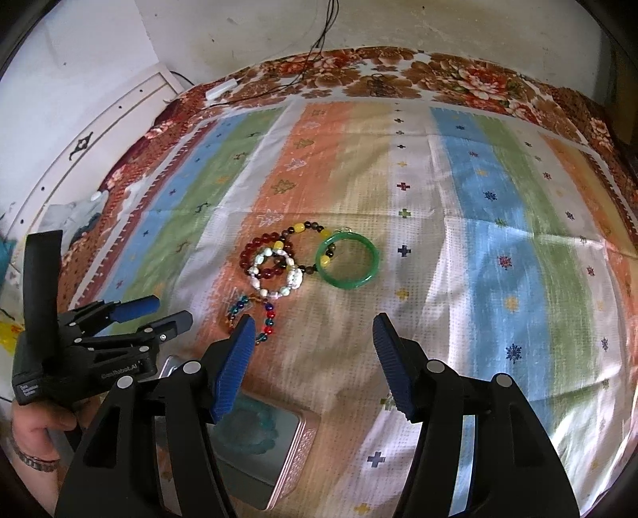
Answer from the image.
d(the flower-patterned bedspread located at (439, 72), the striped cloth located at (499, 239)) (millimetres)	676
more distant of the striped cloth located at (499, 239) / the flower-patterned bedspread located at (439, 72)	flower-patterned bedspread
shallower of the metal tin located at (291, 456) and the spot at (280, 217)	metal tin located at (291, 456)
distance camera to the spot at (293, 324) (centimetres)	26.0
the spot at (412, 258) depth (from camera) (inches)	10.8
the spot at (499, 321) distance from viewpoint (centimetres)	21.1
